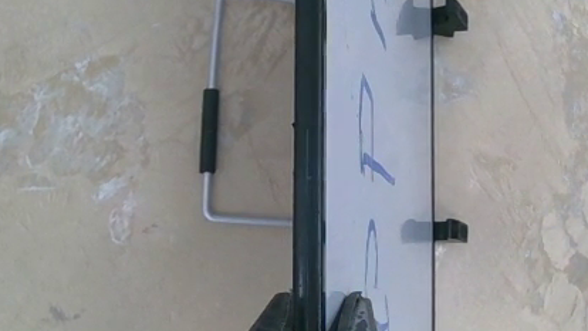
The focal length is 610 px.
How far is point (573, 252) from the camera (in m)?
0.46
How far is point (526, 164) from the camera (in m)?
0.46
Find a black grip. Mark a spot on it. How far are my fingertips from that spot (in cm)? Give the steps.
Where the fingertips would meet: at (320, 309), depth ≈ 14.8 cm
Black grip: at (212, 93), depth ≈ 38.5 cm
Ahead = object depth - fingertip depth = 38.5 - 14.8 = 23.7 cm
Right of the fingertips ≈ -8.1 cm
Down from the fingertips ≈ -9.7 cm
Total distance = √(ahead² + right² + down²) = √(23.7² + (-8.1)² + (-9.7)²) = 26.9 cm
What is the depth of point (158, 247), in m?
0.37
